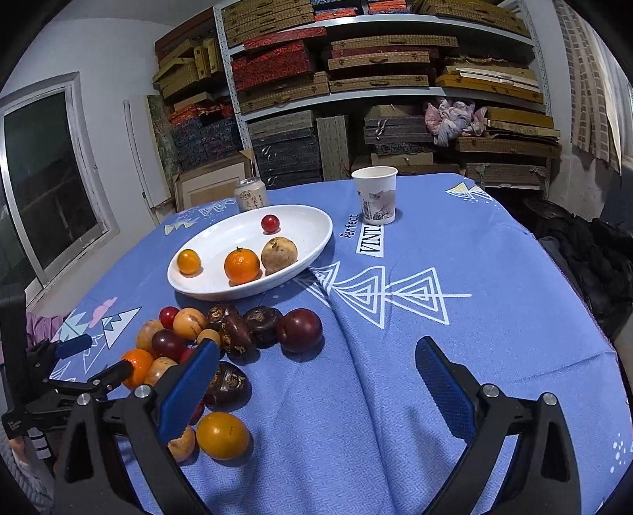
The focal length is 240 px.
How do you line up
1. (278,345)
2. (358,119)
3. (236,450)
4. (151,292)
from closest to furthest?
(236,450) < (278,345) < (151,292) < (358,119)

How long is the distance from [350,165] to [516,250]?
1228 millimetres

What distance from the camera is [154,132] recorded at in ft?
4.181

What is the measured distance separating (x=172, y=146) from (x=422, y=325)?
1.934 metres

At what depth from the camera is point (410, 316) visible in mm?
214

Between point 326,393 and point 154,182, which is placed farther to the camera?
point 154,182

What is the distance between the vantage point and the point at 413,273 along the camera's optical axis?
266 millimetres

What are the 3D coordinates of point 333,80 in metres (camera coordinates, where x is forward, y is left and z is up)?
(1.058, -0.090, 0.947)

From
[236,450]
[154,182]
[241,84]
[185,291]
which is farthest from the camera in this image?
[154,182]

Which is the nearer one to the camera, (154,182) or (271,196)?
(271,196)

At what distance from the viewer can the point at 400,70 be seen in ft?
3.180

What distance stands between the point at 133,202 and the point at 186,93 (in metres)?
0.875

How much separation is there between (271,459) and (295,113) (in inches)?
57.49

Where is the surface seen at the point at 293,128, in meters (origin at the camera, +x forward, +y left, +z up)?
(1.270, 0.135, 0.747)

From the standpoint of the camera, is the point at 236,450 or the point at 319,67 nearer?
the point at 236,450

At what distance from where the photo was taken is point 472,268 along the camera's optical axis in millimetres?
248

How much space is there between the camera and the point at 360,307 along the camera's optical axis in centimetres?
23.5

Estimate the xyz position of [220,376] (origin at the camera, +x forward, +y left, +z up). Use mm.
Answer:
(172, 79, -96)

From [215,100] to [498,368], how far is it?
216.2 cm

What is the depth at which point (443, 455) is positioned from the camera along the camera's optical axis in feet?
0.326

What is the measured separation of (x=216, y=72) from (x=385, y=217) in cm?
159.0

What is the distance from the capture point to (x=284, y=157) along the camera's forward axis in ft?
4.502

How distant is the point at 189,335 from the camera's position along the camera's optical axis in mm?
226
